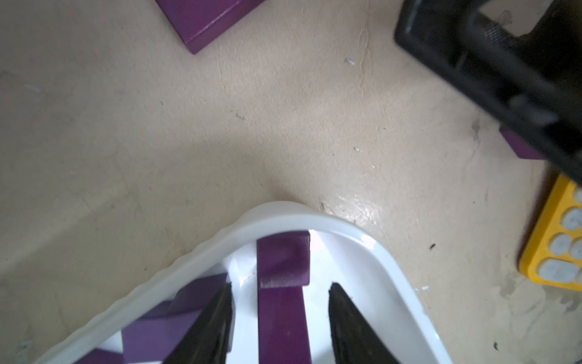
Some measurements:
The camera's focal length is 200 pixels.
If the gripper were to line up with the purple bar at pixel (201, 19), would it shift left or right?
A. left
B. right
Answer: A. left
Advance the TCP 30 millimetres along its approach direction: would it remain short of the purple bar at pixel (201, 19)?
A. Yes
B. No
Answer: A. Yes
